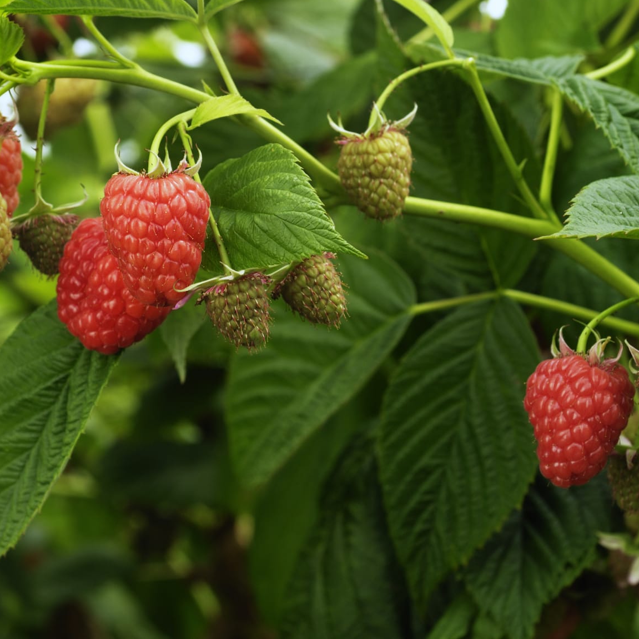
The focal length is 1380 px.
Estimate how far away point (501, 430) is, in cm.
29.6
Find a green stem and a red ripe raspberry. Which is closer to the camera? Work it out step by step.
Green stem: pixel (502, 140), depth: about 26.2 cm
Red ripe raspberry: pixel (577, 413), depth: about 23.8 cm
Compare the depths: 23.8 < 26.2
Closer to the camera: red ripe raspberry
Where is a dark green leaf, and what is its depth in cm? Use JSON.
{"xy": [456, 438], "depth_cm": 30.0}
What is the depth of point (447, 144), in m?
0.299
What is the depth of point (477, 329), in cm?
30.6
